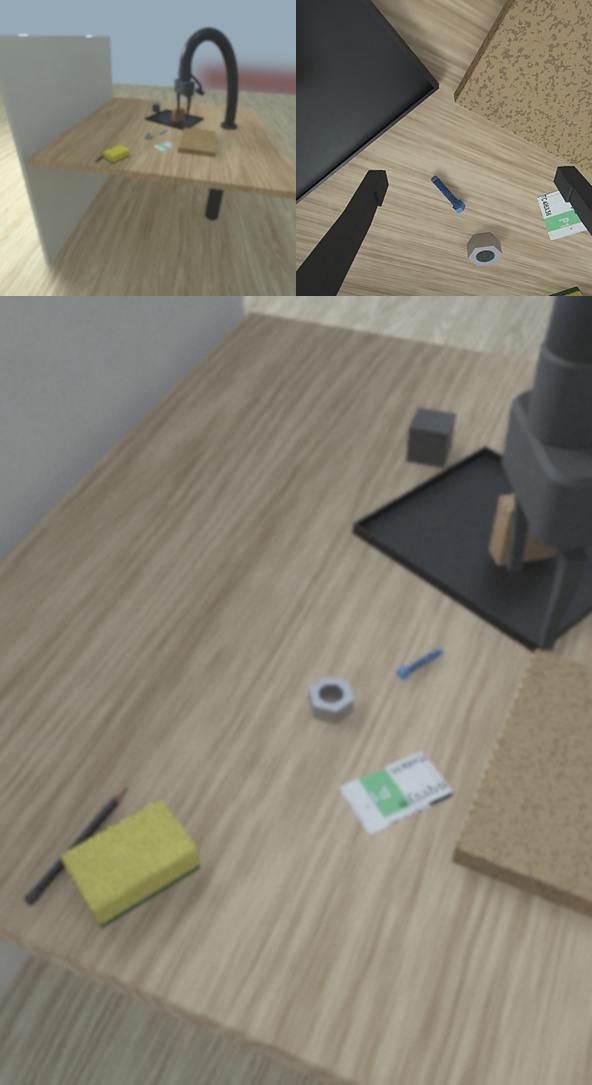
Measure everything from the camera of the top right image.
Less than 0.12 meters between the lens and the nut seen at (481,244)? nope
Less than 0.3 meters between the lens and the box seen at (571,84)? yep
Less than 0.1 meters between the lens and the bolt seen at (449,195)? nope
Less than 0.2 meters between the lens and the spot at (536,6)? yep
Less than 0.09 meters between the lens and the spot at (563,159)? nope
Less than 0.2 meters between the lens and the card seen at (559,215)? nope
